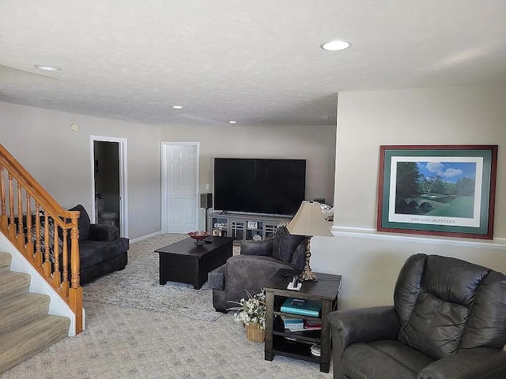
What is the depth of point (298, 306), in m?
3.023
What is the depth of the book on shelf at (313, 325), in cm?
308.0
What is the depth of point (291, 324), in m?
3.096
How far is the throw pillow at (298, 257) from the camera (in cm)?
365.2
